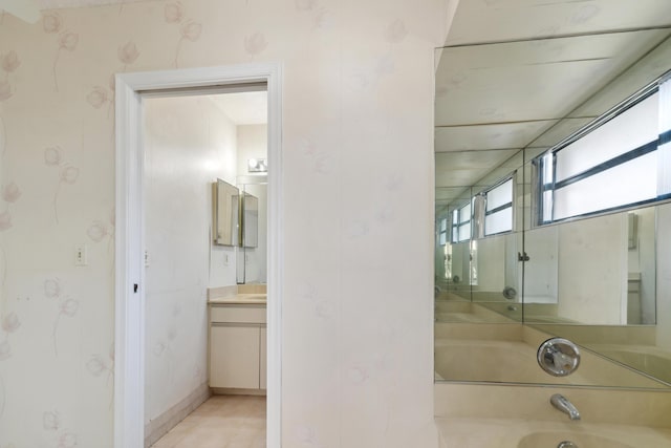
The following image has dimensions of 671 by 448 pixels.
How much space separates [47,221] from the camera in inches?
72.3

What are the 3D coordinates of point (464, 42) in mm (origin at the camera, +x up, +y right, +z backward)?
(804, 574, -1517)

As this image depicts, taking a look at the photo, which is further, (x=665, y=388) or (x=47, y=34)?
(x=47, y=34)

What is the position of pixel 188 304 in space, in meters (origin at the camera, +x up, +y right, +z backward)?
(-0.62, -1.13, -2.62)

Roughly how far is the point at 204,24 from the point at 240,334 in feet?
7.36

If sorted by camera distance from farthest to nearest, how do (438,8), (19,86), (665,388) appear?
(19,86) → (438,8) → (665,388)

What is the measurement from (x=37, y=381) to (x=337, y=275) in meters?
1.71

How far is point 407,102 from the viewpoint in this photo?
63.6 inches

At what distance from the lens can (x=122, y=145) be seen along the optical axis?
178cm

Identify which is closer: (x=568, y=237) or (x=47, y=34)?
(x=568, y=237)

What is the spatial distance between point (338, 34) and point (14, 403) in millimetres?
2559

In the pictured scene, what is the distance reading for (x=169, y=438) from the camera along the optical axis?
2.26m

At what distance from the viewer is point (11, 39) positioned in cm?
188

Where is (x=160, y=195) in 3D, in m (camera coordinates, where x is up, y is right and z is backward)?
(0.19, -1.18, -2.31)

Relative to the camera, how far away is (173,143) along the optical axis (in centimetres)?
248

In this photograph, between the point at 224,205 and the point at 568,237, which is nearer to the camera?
the point at 568,237

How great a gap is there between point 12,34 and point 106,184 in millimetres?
1010

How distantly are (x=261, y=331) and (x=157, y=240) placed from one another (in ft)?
3.65

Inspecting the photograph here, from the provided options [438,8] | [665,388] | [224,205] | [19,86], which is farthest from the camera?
[224,205]

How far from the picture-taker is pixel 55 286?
5.98 feet

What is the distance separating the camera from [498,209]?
5.30 ft

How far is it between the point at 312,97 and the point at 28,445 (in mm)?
2359

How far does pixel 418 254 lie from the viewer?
1.60m
